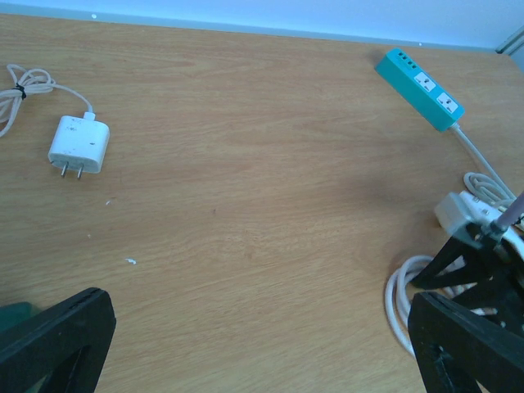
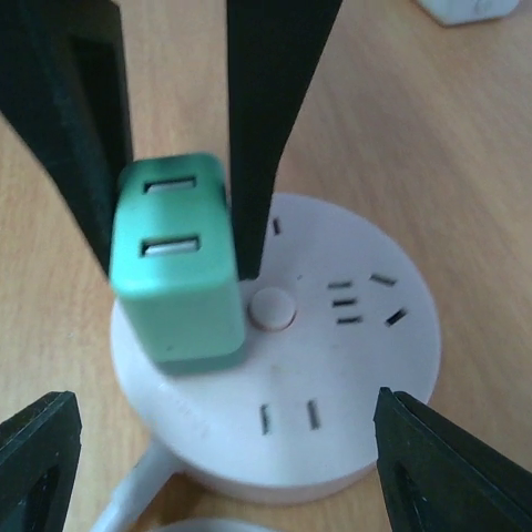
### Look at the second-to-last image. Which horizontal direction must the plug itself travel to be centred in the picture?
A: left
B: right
B: right

